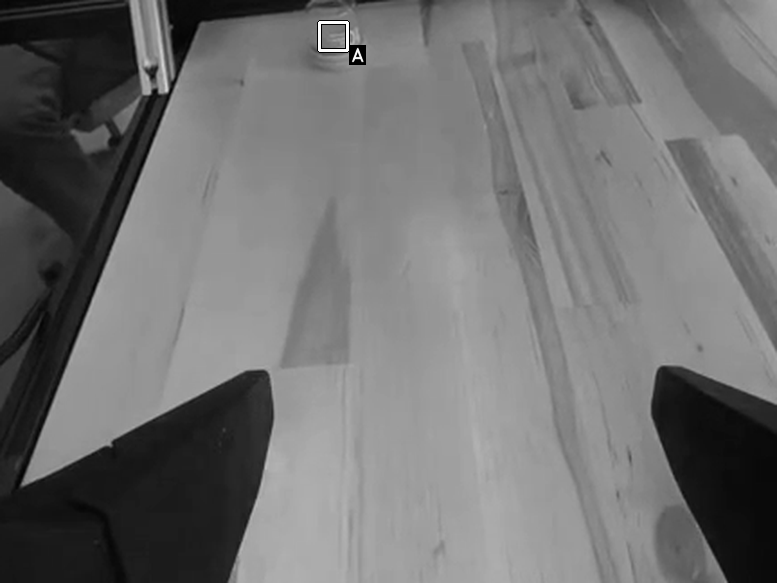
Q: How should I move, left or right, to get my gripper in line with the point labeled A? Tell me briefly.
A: Left, no doubt.
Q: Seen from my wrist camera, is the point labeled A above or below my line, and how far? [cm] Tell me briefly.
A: Move 7.9 centimetres up.
